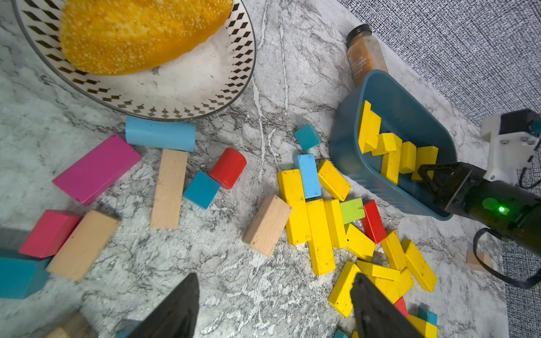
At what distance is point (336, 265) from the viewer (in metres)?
0.288

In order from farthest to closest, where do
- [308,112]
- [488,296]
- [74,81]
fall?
[488,296] → [308,112] → [74,81]

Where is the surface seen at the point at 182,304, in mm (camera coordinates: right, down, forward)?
(-34, 48, 77)

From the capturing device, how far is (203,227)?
221 mm

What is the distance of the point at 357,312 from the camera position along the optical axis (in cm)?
8.6

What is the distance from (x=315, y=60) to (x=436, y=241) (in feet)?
1.321

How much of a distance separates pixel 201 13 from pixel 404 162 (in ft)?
1.190

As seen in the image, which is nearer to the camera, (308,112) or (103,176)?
(103,176)

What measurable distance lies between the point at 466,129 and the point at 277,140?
1.879ft

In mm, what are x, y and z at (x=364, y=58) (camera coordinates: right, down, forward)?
(160, -176, 343)

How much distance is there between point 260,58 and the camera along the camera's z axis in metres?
0.289

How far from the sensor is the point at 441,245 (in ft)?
1.314

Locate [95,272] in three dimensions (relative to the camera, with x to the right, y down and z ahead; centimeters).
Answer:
(-15.4, 8.5, 17.8)

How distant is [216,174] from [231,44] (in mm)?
158

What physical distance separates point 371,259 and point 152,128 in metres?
0.325

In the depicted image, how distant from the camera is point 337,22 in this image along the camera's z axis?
0.375 meters

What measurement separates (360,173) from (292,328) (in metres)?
0.205

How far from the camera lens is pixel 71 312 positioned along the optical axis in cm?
16.8

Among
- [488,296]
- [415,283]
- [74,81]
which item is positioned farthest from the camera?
[488,296]

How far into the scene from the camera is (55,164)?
17.9 centimetres

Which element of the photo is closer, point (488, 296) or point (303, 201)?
point (303, 201)

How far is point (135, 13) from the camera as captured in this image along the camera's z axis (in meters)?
0.163
